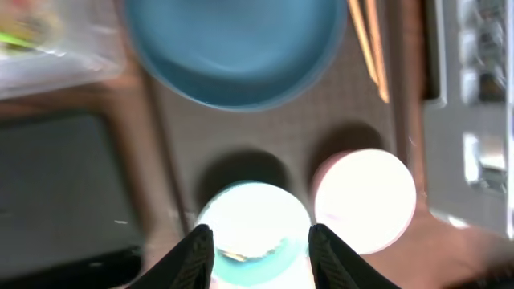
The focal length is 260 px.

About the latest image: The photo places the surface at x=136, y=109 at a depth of 0.278 metres.
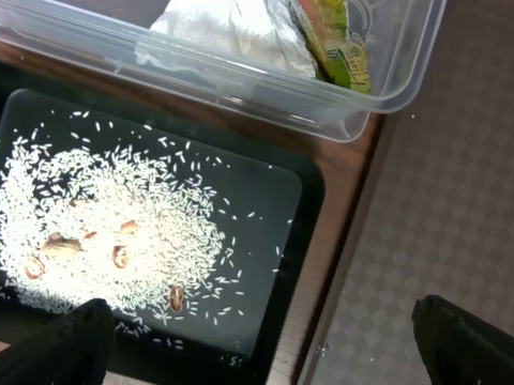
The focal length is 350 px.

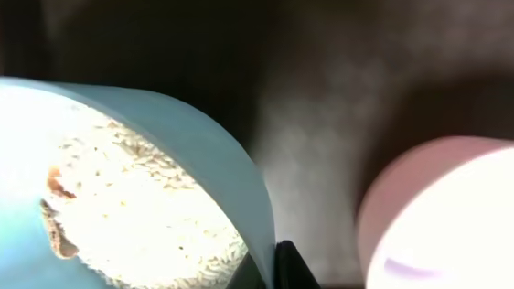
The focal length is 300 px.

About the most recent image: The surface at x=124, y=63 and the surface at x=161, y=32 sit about 0.022 metres from each other.
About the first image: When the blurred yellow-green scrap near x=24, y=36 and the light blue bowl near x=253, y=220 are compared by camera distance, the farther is the light blue bowl.
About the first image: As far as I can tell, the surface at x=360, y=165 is 0.300 metres from the camera.
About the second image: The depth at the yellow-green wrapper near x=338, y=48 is 0.228 metres.
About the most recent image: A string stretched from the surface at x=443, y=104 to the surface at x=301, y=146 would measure 0.075 metres.
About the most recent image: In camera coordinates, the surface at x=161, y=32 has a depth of 0.130 metres.
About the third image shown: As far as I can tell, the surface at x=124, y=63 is 0.134 metres from the camera.
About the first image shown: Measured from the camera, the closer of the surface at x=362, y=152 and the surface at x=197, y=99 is the surface at x=197, y=99.
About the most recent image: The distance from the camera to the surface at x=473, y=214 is 0.156 metres.
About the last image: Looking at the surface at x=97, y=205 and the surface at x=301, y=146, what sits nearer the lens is the surface at x=97, y=205.
